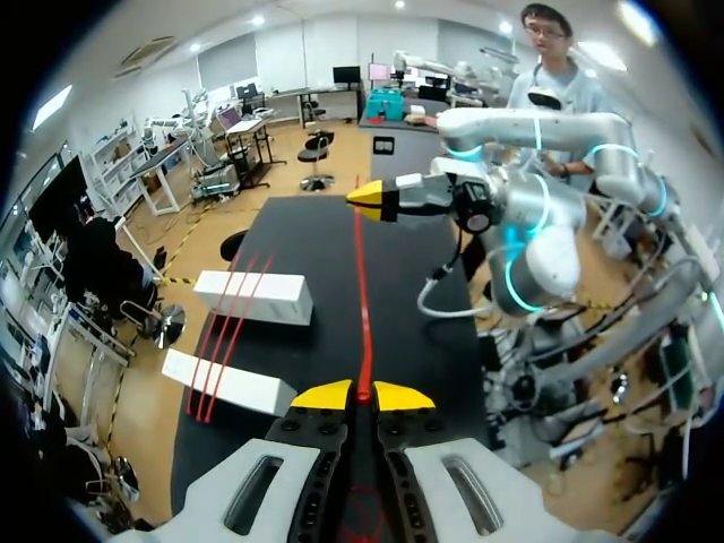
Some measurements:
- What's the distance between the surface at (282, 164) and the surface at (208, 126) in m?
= 1.18
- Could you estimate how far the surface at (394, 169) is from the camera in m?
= 1.70
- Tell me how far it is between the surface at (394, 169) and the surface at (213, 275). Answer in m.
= 1.59
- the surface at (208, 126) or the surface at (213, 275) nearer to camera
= surface at (213, 275)
